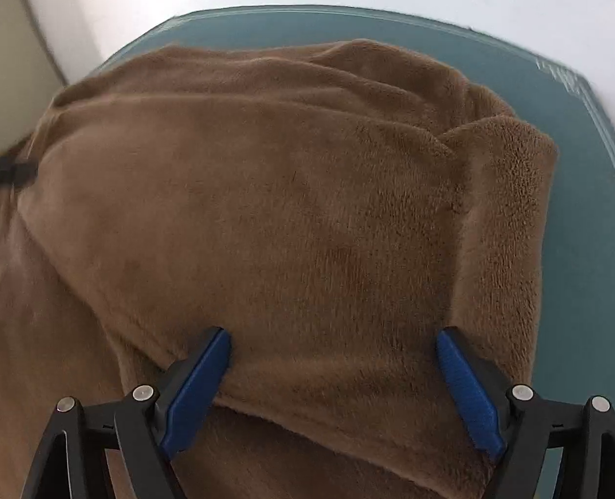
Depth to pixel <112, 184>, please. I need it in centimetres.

It's roughly 14.7 cm from the lens.

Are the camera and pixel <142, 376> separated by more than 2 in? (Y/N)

Y

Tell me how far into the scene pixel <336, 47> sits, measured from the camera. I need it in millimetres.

That's 188 mm.

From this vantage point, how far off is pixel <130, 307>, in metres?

It's roughly 0.114 m from the lens.

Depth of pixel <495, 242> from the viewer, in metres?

It's about 0.102 m away.

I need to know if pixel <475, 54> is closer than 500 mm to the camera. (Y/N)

Y

